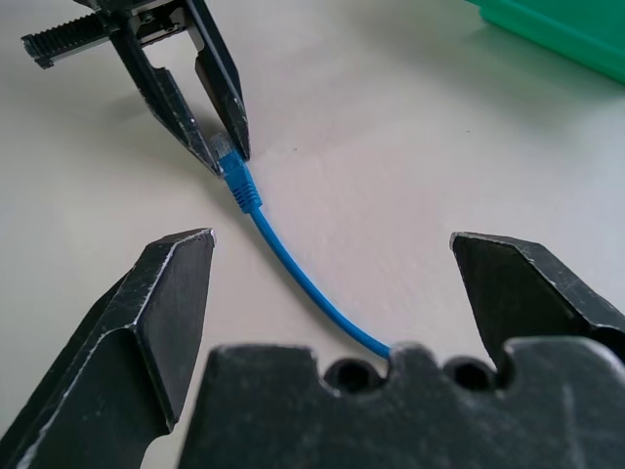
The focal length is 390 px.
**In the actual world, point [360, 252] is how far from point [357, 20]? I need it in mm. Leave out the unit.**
155

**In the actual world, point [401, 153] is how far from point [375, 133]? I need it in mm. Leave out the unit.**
18

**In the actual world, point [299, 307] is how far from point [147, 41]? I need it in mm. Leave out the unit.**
138

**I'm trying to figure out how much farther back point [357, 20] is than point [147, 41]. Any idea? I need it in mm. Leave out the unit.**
64

